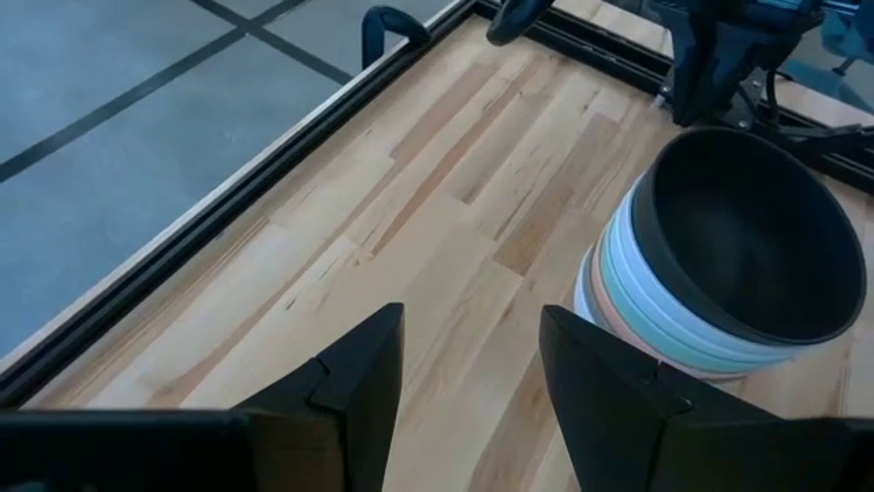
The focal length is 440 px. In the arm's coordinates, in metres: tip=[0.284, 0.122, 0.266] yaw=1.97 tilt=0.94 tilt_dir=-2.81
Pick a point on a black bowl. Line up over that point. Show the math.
Black bowl: at (743, 234)
Spot straight below the gripper: (418, 474)
Offset right in the image: about 0.230 m
Offset up in the image: about 0.146 m
Image right, in the arm's axes = (cos(yaw), sin(yaw)) = (cos(1.97), sin(1.97)) = (-0.389, 0.921)
Image up, in the arm's axes = (-sin(yaw), cos(yaw)) = (-0.921, -0.389)
Move = offset right * image right + offset up * image up = 0.230 * (-0.389, 0.921) + 0.146 * (-0.921, -0.389) = (-0.224, 0.155) m
New position = tip + move = (0.284, 0.122) + (-0.224, 0.155) = (0.060, 0.277) m
Length of the move = sqrt((-0.224)^2 + 0.155^2) = 0.272 m
Lined up already (within 0.02 m)? 0.272 >= 0.02, so no
